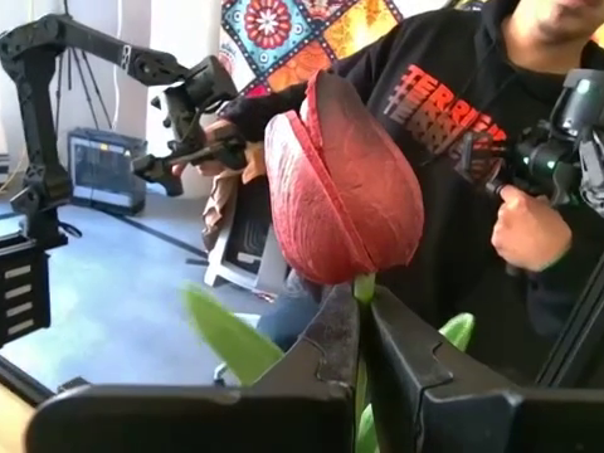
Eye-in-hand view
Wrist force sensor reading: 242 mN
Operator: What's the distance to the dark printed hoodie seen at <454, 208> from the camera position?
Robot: 594 mm from the camera.
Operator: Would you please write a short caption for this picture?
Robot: Robot gripper holding up a red tulip
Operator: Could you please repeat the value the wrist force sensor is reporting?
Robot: 242 mN
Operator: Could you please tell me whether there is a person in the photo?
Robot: Yes, there is.
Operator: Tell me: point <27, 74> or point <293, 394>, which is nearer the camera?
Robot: That would be point <293, 394>.
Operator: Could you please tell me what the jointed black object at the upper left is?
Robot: A robot arm
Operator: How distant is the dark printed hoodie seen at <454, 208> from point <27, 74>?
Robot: roughly 763 mm
